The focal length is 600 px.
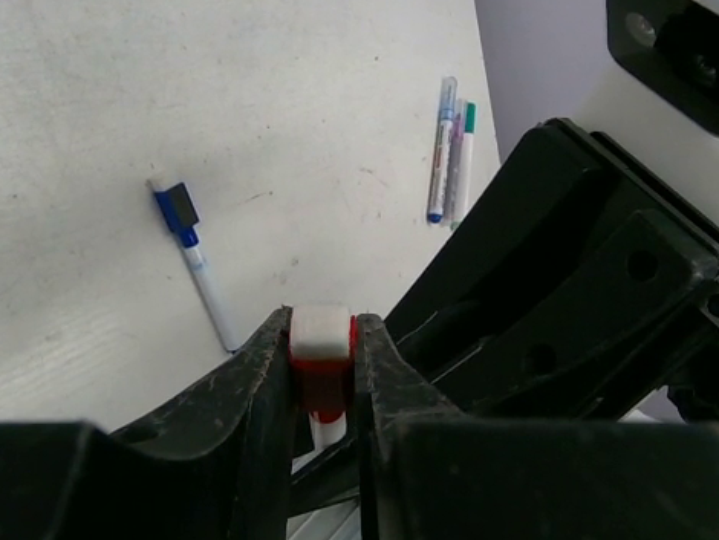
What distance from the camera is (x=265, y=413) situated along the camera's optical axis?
84mm

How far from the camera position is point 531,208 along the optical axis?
160mm

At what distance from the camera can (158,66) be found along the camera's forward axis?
0.308 m

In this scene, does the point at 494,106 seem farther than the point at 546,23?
Yes

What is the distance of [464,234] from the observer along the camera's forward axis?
0.558 feet

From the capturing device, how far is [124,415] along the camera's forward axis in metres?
0.298

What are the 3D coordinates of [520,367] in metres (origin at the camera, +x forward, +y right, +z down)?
(0.153, 0.041, 0.025)

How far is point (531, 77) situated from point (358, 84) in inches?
11.13

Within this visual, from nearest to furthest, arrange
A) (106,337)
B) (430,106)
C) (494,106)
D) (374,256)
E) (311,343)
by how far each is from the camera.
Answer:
(311,343) < (106,337) < (374,256) < (430,106) < (494,106)

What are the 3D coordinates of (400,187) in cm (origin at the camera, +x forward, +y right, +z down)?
(48.9, 3.3, -6.7)

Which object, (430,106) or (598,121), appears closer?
(598,121)

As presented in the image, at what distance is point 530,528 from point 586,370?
12.8 centimetres

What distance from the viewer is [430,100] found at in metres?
0.525

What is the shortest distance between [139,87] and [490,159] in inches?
15.88

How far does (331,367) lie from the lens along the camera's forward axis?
0.409ft

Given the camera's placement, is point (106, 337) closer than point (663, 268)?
No

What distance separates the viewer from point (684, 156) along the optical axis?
152 mm

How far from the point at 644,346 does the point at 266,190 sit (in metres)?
0.263

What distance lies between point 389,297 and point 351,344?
35.8cm

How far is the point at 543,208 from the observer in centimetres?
15.8

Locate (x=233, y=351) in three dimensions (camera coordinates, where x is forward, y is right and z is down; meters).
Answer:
(0.350, -0.074, 0.047)

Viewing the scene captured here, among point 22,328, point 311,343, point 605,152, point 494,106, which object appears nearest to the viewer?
point 311,343

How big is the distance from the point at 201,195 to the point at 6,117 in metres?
0.106
